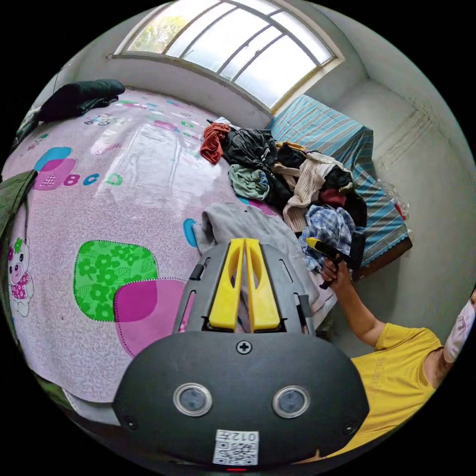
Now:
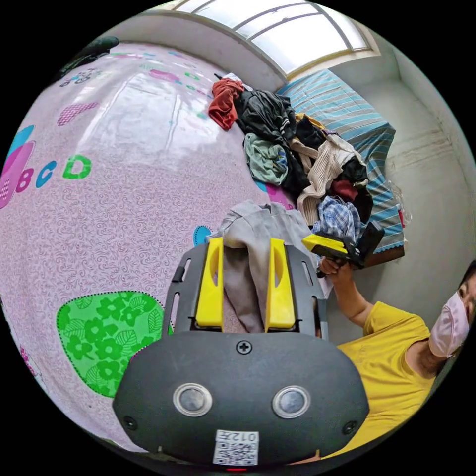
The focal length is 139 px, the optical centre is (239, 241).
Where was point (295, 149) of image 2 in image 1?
[278, 172]
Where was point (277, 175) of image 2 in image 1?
[260, 193]
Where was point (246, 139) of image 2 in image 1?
[230, 168]
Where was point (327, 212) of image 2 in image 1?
[314, 217]
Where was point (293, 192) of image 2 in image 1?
[277, 205]
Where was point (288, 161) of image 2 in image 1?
[269, 180]
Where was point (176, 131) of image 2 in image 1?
[177, 166]
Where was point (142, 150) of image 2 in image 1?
[153, 176]
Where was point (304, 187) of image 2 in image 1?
[287, 199]
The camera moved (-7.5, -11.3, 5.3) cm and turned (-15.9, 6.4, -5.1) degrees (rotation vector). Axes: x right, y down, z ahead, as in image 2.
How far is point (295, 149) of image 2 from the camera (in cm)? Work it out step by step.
Same point in image 1: (278, 172)
Lens distortion: too large to triangulate
Estimated depth ≈ 53.9 cm
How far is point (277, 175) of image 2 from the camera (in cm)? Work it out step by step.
Same point in image 1: (260, 193)
Lens distortion: too large to triangulate
Estimated depth ≈ 43.6 cm
